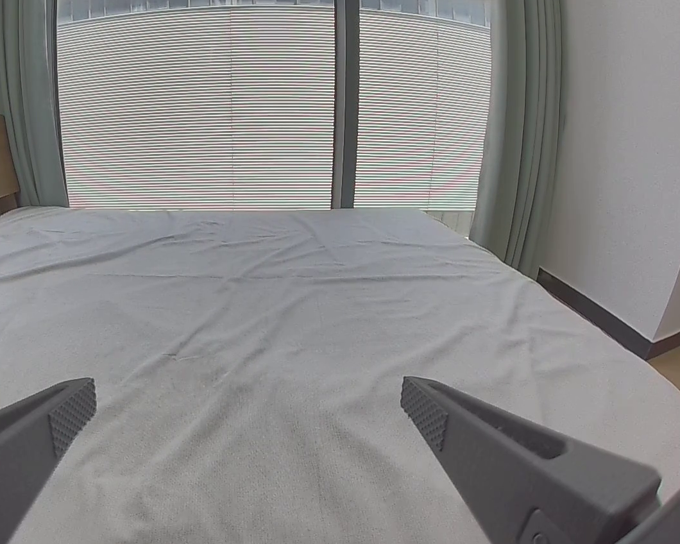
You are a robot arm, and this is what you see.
How far away from the viewer does point x=188, y=395 sit in centimetres?
around 44.9 cm
From the camera, how far is point x=401, y=221 in centimetres?
around 138.2 cm
Can you measure point x=405, y=23 to point x=188, y=395 in centimetres?
around 162.2 cm
What distance is there between point x=506, y=46 and point x=375, y=410 in centimetres?
around 162.3 cm
Report the point-to-point distance between point x=77, y=127 and point x=528, y=341. [centimetres]
around 184.8 cm
Estimate depth: point x=506, y=46. [centimetres]
around 129.6 cm
distance from camera to point x=528, y=341 in centimetres?
around 65.1 cm
